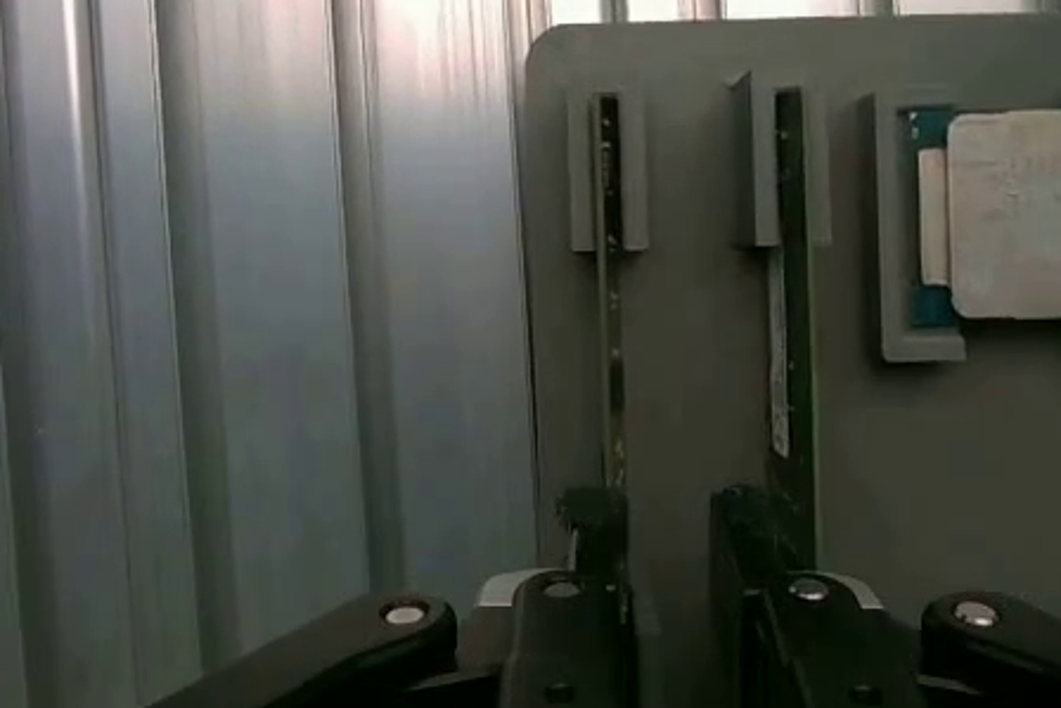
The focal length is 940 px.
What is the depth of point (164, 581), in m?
0.211
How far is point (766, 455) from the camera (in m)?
0.205
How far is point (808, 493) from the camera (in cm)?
18.4
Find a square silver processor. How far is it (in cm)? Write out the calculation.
Location: (1045, 183)
Edges: (1045, 112), (1045, 318)
Size in the image = 318 - 112 = 206 px
Physical size ≈ 4.3 cm
Distance from the camera = focal length × physical size / size in the image = 940 × 4.3 / 206 = 19.6 cm
